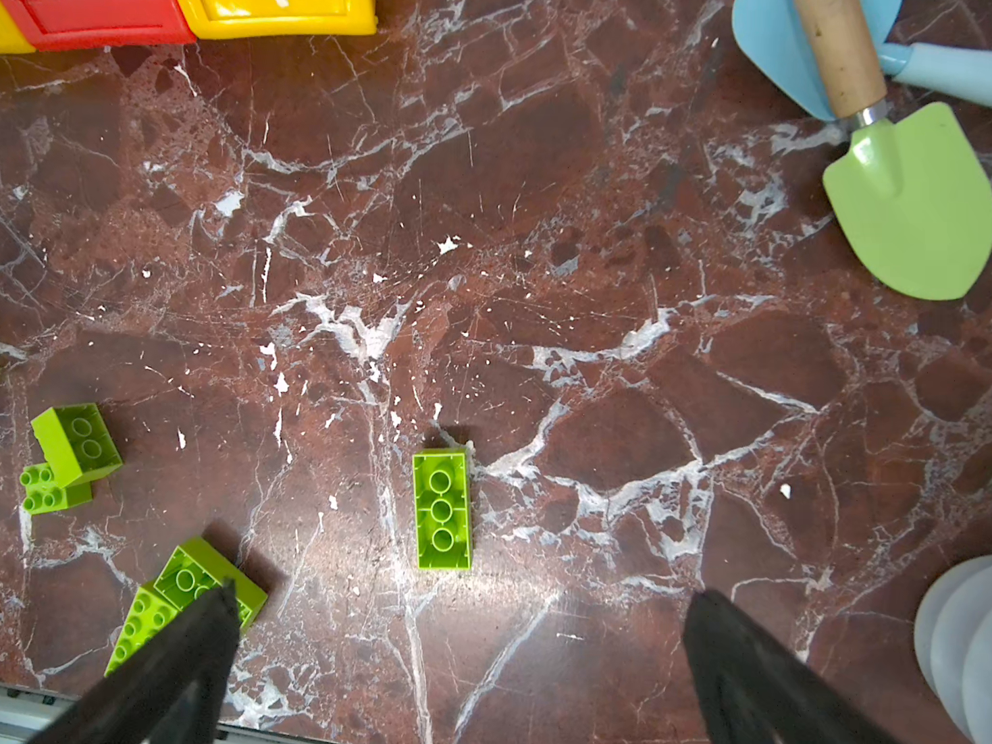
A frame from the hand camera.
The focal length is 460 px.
Along whichever side is longest, how long is the lime green brick at <82, 454> in cm? Roughly is fine. Write numbers in words. Five centimetres.
The long green lego at <46, 496> — depth in cm? Roughly is fine. Write numbers in words. Thirty-one centimetres.
The long green lego at <46, 496> and the lime green brick at <82, 454>: distance in cm? Roughly is fine. Write numbers in words. Four centimetres.
